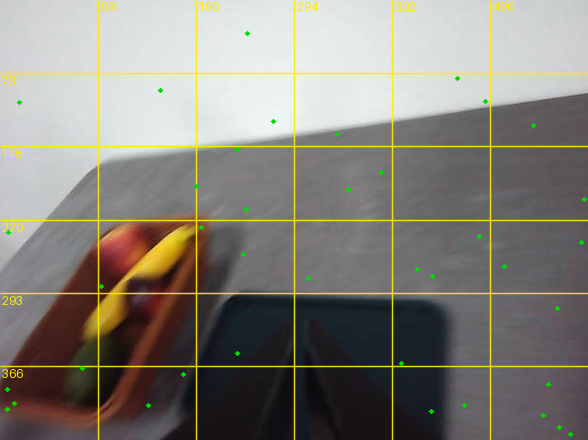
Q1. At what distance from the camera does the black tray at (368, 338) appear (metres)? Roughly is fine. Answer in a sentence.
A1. That's 0.45 meters.

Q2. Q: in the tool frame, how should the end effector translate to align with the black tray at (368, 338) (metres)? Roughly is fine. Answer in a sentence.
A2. Shift 0.07 meters to the right and 0.20 meters down.

